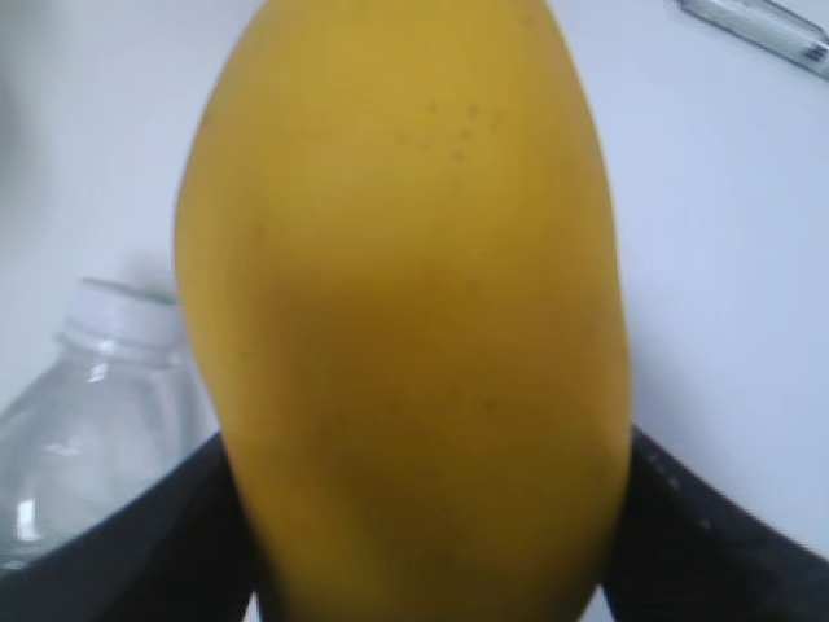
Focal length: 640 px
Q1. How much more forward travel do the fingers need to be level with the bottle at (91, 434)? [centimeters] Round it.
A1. Approx. 9 centimeters.

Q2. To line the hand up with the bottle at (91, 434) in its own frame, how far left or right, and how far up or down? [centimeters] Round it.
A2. 11 centimeters to the left, 5 centimeters down.

